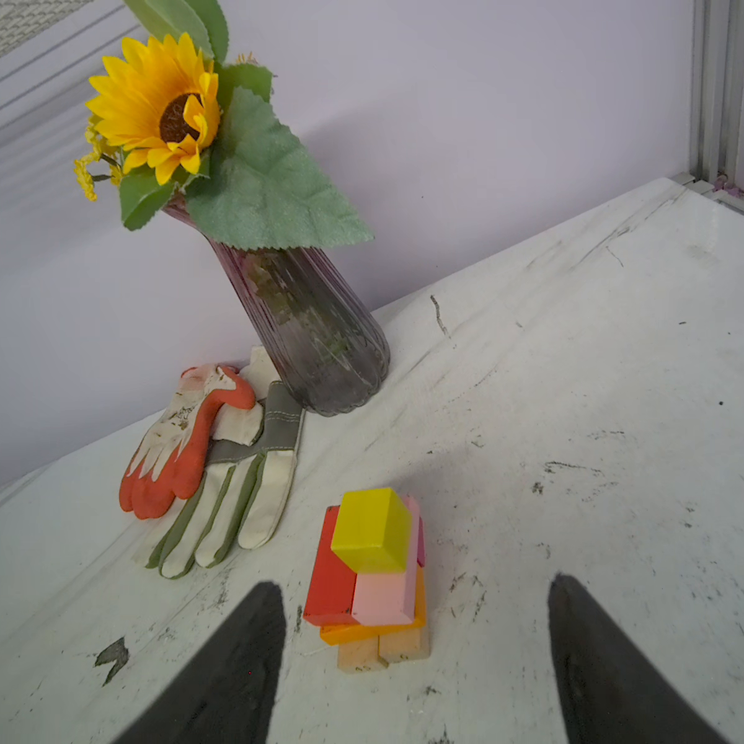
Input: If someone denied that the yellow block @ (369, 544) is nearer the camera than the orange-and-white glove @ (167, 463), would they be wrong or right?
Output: wrong
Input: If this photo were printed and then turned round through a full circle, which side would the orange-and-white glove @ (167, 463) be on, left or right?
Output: left
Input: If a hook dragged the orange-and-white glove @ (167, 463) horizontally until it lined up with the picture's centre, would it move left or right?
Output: right
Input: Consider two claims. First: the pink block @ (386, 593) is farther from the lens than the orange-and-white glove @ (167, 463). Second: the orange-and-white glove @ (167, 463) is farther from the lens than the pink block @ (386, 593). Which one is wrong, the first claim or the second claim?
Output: the first claim
